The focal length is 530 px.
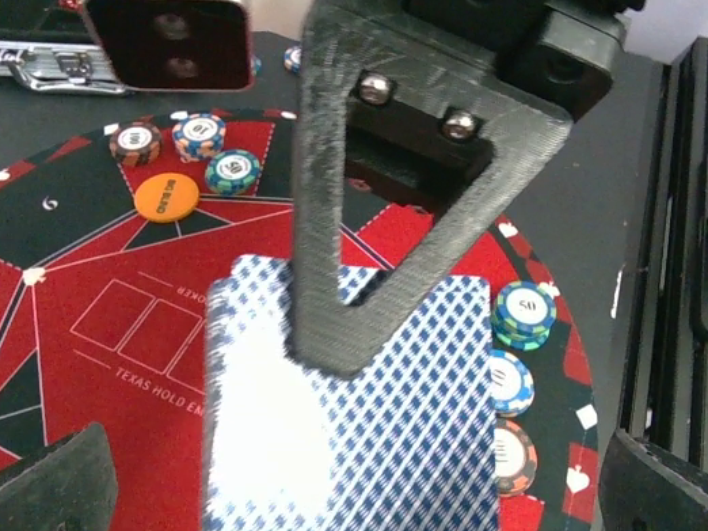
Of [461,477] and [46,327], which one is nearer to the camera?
[461,477]

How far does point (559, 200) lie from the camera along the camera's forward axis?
0.442m

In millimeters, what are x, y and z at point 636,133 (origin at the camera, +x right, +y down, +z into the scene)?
(268, -125, 502)

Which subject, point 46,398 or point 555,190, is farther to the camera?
point 555,190

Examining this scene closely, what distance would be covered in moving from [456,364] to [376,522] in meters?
0.039

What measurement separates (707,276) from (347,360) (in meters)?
0.379

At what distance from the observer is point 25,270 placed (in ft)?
1.211

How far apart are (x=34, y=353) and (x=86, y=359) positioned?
33 millimetres

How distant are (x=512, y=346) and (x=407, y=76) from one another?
0.270m

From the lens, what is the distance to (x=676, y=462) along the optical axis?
76 mm

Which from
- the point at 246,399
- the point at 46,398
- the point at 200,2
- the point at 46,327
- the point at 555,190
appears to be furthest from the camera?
the point at 555,190

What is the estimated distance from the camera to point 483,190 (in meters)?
0.123

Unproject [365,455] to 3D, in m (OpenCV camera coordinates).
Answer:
(0.003, 0.041, 0.114)

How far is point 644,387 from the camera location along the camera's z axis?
0.351 meters

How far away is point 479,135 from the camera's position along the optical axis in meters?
0.123

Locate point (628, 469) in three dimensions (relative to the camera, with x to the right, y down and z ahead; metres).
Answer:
(0.044, 0.033, 0.084)

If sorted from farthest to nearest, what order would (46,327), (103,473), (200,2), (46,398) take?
1. (46,327)
2. (46,398)
3. (200,2)
4. (103,473)

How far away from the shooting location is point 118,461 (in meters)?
0.298

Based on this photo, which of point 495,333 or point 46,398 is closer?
point 46,398

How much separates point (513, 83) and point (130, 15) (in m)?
0.098

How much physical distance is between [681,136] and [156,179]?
48.3cm

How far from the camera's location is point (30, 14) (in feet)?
1.653

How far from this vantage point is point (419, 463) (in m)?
0.116
